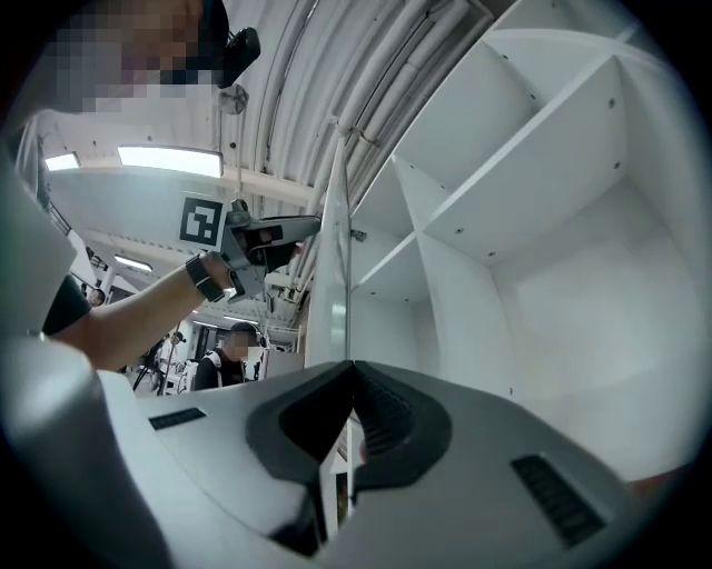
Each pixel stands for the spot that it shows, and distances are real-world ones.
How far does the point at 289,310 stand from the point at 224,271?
341.5 centimetres

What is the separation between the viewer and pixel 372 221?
615mm

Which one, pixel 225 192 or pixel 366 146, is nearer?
pixel 366 146

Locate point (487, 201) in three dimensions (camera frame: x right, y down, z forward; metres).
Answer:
(0.177, -0.107, 0.180)

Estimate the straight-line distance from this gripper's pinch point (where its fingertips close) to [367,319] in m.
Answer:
0.34

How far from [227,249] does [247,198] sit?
1.85 meters

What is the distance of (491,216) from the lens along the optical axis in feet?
0.66

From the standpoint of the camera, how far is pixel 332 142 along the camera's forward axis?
2.699ft

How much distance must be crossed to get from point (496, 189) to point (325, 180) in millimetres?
1123

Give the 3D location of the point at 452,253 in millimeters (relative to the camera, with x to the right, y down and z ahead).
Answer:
(165, -47, 265)

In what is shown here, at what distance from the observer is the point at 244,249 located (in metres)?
0.19

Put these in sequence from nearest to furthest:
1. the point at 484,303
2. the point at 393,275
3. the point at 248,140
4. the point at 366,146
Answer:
the point at 484,303 < the point at 393,275 < the point at 366,146 < the point at 248,140

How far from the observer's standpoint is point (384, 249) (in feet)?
1.99

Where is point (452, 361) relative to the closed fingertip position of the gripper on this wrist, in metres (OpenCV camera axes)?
(0.124, 0.046, 0.072)

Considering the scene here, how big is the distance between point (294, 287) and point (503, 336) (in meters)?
2.66

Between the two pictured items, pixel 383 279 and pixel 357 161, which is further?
pixel 357 161

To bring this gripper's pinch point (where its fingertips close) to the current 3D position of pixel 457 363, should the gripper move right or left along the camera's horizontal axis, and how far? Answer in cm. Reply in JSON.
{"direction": "right", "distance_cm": 13.4}

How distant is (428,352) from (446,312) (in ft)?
0.99

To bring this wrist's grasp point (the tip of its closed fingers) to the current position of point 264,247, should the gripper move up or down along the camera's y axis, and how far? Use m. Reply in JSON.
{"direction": "up", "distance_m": 0.100}

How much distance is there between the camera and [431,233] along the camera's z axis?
248 mm

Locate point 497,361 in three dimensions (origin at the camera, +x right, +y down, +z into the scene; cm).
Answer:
(24.2, 13.8, 22.1)

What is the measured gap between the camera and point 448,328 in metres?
0.20

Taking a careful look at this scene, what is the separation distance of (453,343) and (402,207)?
0.50 meters

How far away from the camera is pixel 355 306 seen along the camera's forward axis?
1.435 feet

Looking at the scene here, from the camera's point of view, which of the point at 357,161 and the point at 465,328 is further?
the point at 357,161

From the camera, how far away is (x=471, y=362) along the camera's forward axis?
7.56 inches

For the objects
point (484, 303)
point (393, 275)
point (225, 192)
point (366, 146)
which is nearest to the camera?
point (484, 303)
